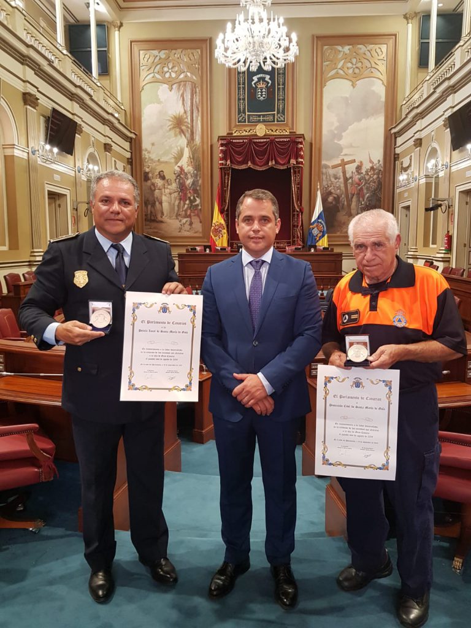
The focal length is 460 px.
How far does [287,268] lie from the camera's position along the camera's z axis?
205cm

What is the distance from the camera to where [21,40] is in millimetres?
8156

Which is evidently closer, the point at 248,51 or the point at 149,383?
the point at 149,383

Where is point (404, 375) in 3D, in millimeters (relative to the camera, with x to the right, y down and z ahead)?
(673, 246, 1844)

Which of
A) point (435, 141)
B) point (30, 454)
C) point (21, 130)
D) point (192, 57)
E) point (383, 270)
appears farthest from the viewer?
point (192, 57)

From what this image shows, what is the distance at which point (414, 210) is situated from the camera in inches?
481

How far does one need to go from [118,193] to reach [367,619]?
2.04m

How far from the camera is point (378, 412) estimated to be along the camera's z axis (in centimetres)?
184

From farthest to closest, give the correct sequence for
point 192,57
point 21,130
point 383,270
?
point 192,57 → point 21,130 → point 383,270

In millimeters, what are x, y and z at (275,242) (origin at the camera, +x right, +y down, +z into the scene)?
(1146, -2039, 13203)

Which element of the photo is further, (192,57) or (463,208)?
(192,57)

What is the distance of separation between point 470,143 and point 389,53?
231 inches

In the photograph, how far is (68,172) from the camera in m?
10.5

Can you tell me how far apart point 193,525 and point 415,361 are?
180cm

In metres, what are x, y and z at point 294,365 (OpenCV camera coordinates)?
(0.24, 0.21, 1.89)

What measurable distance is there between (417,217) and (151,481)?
38.2ft

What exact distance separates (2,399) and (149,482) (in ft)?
4.89

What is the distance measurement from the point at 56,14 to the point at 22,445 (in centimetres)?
1267

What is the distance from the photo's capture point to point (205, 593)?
2.08 metres

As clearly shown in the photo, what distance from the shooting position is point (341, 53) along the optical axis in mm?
13297

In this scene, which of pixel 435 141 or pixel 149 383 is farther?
pixel 435 141

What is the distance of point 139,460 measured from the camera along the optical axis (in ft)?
6.83

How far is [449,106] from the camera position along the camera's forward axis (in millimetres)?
10039
